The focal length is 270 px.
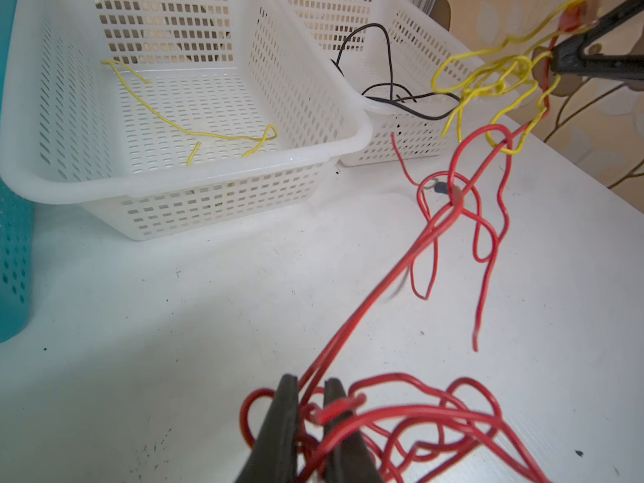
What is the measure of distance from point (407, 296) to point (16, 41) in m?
0.393

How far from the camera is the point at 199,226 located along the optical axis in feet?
0.866

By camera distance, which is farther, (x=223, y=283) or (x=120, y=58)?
(x=120, y=58)

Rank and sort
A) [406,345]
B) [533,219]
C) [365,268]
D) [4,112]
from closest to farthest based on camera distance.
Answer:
[4,112]
[406,345]
[365,268]
[533,219]

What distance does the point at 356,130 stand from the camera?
0.802 ft

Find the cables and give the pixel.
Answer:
(370,305)

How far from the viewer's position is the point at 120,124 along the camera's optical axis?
313 millimetres

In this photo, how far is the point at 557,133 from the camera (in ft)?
1.860

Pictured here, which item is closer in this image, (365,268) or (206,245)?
(206,245)

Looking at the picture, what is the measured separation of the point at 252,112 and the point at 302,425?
0.387 m

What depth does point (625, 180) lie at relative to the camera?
20.39 inches

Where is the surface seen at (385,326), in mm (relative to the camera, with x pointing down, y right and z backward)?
(76, 60, -260)

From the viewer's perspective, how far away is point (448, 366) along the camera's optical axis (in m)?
0.254

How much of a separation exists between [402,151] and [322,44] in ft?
0.940

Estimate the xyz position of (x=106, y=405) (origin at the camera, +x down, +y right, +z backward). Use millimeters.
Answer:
(107, -151, -182)

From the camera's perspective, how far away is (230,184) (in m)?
0.216

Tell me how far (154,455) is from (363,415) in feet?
0.593

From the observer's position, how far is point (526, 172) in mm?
463
